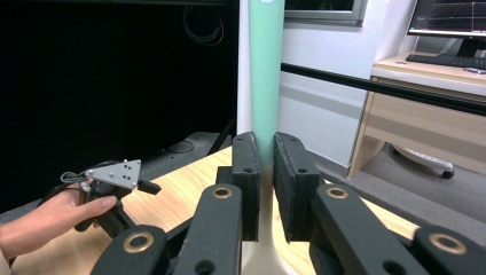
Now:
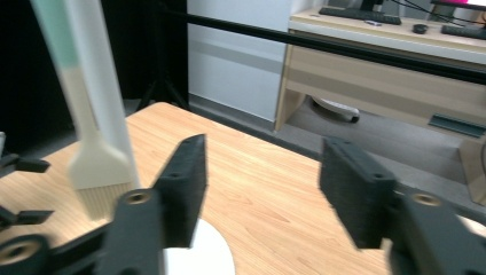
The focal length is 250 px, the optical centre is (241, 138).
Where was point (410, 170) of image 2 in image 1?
out of view
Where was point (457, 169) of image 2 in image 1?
out of view
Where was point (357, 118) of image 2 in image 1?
[450, 174]
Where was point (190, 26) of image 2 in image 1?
hidden
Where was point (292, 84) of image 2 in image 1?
[372, 130]
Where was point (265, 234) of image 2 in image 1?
out of view
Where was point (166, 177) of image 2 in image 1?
on the gripper
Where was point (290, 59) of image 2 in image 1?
[371, 105]
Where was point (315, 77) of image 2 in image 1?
[399, 125]
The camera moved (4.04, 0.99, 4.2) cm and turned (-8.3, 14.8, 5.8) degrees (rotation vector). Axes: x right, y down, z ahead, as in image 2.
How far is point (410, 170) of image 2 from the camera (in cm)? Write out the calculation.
In image 1: out of view, so can't triangulate
Depth: about 146.3 cm
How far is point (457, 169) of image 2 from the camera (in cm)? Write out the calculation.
In image 1: out of view, so can't triangulate
Depth: about 150.6 cm
